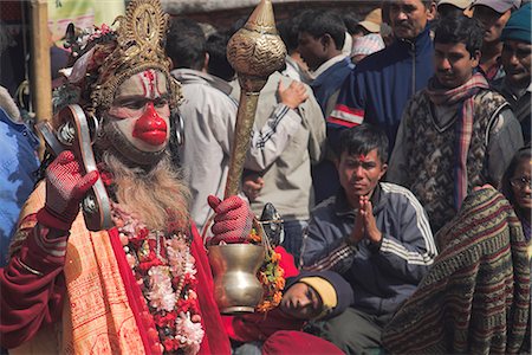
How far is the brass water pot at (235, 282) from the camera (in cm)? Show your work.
Edges: (235, 243), (235, 313)
True span ≈ 24.2 cm
Span in the image = 313 - 243 = 70 px
Focal length ≈ 1190 px
Depth = focal length · true span / span in the image = 1190 · 24.2 / 70 = 411.4 cm
